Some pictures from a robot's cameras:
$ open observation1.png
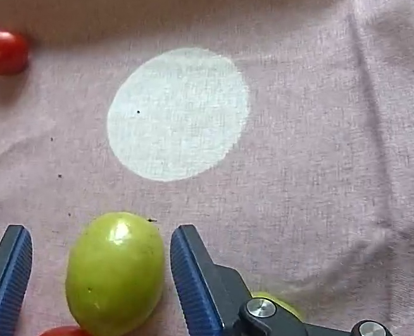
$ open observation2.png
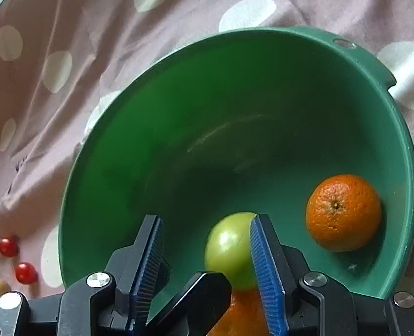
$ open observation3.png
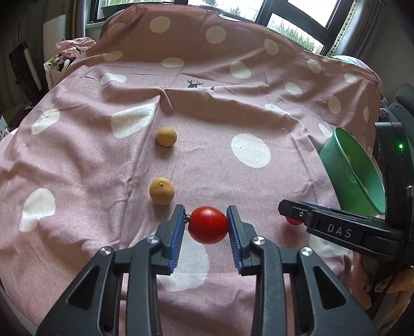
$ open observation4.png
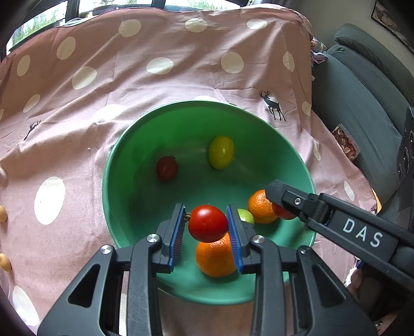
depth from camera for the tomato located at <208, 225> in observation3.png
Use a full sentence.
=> The camera sees the tomato located at <208, 225> in observation3.png at a depth of 100 millimetres.
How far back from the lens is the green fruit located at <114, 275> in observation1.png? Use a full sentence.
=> The picture puts the green fruit located at <114, 275> in observation1.png at a depth of 121 millimetres.
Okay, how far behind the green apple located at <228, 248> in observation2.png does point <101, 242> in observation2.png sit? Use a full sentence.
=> The additional distance from the camera to point <101, 242> in observation2.png, beyond the green apple located at <228, 248> in observation2.png, is 64 millimetres.
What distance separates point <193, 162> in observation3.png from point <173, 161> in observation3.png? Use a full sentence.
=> The segment joining point <193, 162> in observation3.png and point <173, 161> in observation3.png has a length of 26 millimetres.
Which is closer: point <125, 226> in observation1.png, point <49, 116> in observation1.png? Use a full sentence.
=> Of point <125, 226> in observation1.png and point <49, 116> in observation1.png, nearest the camera position is point <125, 226> in observation1.png.
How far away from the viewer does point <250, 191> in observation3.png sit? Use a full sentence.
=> As far as I can tell, point <250, 191> in observation3.png is 197 millimetres from the camera.
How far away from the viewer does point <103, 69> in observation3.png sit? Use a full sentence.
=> From the lens, point <103, 69> in observation3.png is about 292 millimetres away.
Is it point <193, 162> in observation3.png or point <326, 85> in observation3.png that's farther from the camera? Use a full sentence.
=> Between point <193, 162> in observation3.png and point <326, 85> in observation3.png, the greater distance from the camera belongs to point <326, 85> in observation3.png.
